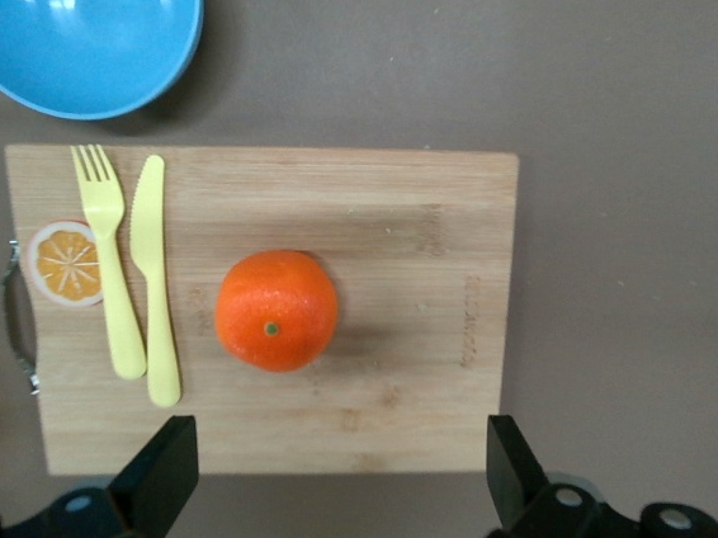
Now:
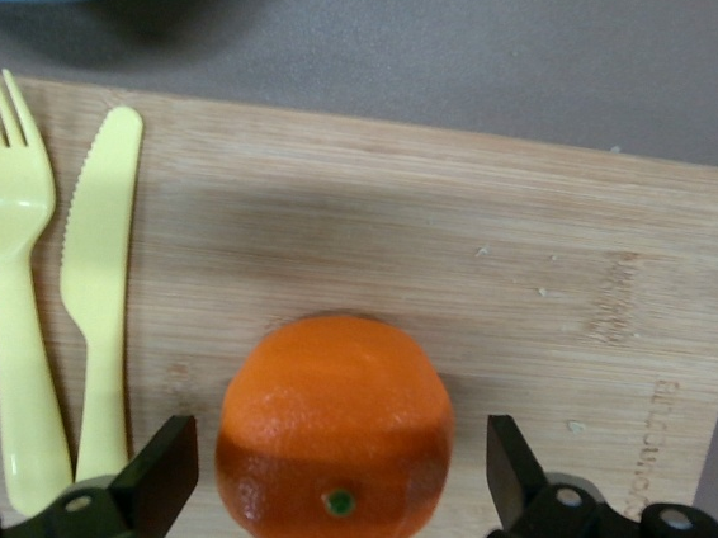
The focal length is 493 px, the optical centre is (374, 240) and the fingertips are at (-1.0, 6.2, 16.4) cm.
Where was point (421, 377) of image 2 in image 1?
[313, 274]
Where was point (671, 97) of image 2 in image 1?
[451, 114]
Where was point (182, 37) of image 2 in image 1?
[181, 113]
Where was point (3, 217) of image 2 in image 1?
[100, 217]
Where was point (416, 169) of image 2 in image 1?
[308, 170]
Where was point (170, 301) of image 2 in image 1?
[188, 254]
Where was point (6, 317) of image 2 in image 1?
[106, 270]
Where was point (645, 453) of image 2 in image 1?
[467, 321]
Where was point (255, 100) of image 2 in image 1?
[222, 143]
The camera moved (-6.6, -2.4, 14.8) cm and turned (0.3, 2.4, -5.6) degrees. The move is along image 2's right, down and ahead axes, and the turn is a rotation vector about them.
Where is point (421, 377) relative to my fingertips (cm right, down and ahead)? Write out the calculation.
In image 1: (313, 274)
Lens distortion: small
Without the rotation = (313, 274) rotated by (-0.3, -2.4, 5.6) degrees = (289, 270)
Disparity in x = 289 - 421 = -132 px
Pixels from centre = 289 - 374 = -85 px
Depth = (focal length * move right - pixels from centre * move ahead) / disparity = (493 * (-6.6) - (-85) * 14.8) / (-132) = (-3253.8 - (-1258)) / (-132) = -1995.8 / (-132) = 15.1 cm
Right of the camera = (x - centre x) * depth / focal length = (421 - 374) * 15.1 / 493 = 1.4 cm
Down from the camera = (y - centre y) * depth / focal length = (377 - 240) * 15.1 / 493 = 4.2 cm
Offset = (right, down, depth) - fingertips = (1.4, 4.2, 15.1) - (-1.0, 6.2, 16.4) = (2.4, -2.0, -1.3) cm
Between the fingers? no
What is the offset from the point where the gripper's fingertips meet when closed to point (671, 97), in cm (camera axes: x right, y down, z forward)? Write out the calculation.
In image 1: (451, 114)
Lens distortion: small
Without the rotation = (451, 114) rotated by (-0.3, -2.4, 5.6) degrees = (442, 125)
Disparity in x = 442 - 671 = -229 px
Pixels from centre = 442 - 374 = 68 px
Depth = (focal length * move right - pixels from centre * move ahead) / disparity = (493 * (-6.6) - 68 * 14.8) / (-229) = (-3253.8 - 1006.4) / (-229) = -4260.2 / (-229) = 18.6 cm
Right of the camera = (x - centre x) * depth / focal length = (671 - 374) * 18.6 / 493 = 11.2 cm
Down from the camera = (y - centre y) * depth / focal length = (97 - 240) * 18.6 / 493 = -5.4 cm
Offset = (right, down, depth) - fingertips = (11.2, -5.4, 18.6) - (-1.0, 6.2, 16.4) = (12.2, -11.6, 2.2) cm
Between the fingers? no
